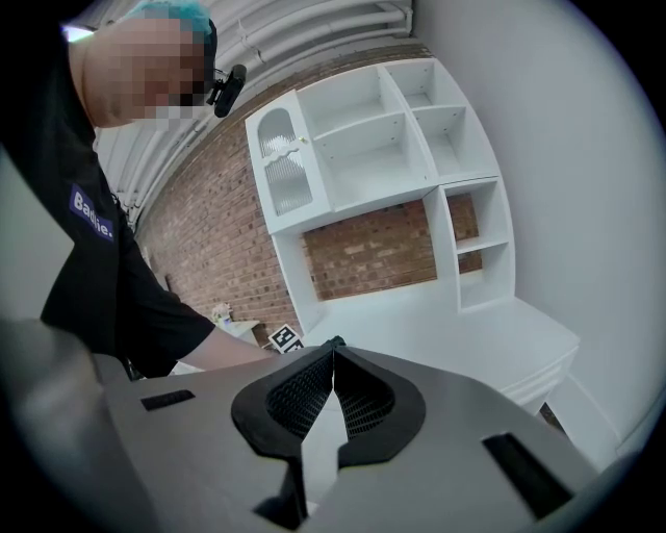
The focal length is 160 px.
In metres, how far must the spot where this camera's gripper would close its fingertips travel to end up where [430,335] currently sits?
0.551

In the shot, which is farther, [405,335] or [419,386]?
[405,335]

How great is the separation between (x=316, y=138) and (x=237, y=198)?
2.709 ft

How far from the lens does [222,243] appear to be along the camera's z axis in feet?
3.752

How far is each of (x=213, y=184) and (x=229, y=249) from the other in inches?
23.30

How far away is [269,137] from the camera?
56.4 centimetres

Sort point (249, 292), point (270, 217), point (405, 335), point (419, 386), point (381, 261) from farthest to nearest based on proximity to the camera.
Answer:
point (249, 292), point (381, 261), point (270, 217), point (405, 335), point (419, 386)

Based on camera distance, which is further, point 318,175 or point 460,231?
point 460,231

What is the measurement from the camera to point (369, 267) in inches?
35.28

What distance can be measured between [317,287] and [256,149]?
0.834 m

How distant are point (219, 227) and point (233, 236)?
19.7 cm

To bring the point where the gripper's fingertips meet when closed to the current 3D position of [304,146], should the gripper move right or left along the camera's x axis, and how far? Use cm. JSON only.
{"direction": "left", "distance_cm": 11.6}

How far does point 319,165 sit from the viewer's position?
0.559 metres

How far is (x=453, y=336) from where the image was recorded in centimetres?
43.7

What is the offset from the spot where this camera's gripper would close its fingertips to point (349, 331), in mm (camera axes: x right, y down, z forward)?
(70, 243, 571)

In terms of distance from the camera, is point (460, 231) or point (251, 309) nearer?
point (460, 231)

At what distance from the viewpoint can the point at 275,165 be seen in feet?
1.918

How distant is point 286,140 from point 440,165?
0.748 meters

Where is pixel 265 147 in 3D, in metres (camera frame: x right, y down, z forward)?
(-0.311, -0.532, 0.576)

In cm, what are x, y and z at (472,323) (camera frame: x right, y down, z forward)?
(50.4, 21.0, 45.0)

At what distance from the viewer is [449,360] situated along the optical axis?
0.356 metres

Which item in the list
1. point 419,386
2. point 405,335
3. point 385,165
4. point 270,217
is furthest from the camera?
point 385,165

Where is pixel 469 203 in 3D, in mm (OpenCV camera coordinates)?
(736, -341, 674)

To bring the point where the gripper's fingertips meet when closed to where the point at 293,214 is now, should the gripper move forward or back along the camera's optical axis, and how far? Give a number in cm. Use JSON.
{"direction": "forward", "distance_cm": 49.8}

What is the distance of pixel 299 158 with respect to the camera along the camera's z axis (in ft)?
1.823

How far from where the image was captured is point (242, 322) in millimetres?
1203

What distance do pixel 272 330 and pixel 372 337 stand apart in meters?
0.931
